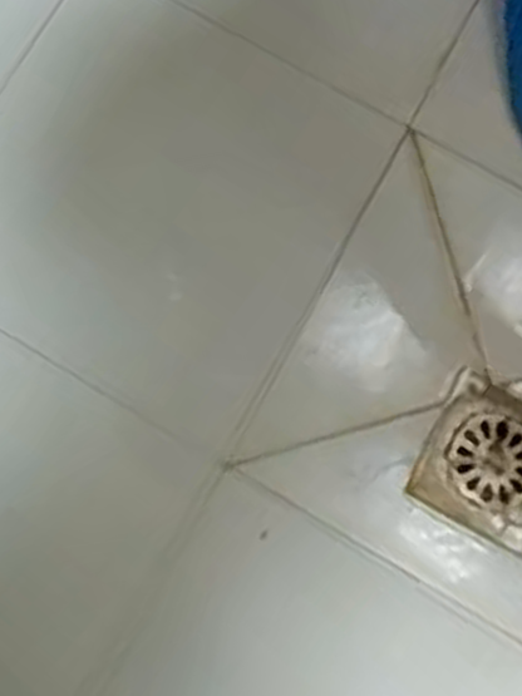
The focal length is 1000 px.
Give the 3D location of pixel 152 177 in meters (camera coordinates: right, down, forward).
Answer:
(-0.087, -0.136, 0.789)

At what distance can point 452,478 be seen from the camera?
2.534 feet

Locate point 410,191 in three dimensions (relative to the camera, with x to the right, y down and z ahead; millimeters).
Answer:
(118, -123, 783)

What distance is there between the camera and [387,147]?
78.6 cm

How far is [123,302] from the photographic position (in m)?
0.776

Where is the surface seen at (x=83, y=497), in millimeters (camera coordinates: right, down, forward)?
(-130, 106, 757)

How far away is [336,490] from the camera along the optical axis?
0.763 metres

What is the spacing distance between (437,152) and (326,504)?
0.281m

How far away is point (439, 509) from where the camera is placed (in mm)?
769

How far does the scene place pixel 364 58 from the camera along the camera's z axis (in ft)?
2.602

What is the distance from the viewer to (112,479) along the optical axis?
75.8 cm

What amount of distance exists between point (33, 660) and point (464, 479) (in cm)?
33.0

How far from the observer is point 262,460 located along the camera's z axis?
756mm

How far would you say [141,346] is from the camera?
0.774 m

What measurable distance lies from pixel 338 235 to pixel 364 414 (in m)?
0.136

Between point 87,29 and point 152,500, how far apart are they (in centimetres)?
37.0

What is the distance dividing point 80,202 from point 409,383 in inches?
11.38

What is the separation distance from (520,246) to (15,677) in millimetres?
480
